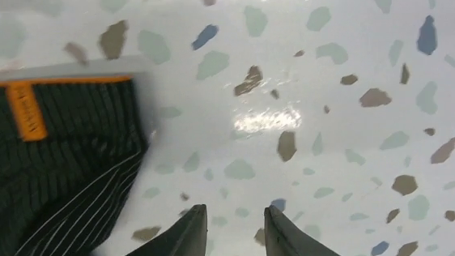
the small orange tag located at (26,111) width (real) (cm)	1.4
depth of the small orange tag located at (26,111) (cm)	15.5
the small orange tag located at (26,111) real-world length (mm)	29
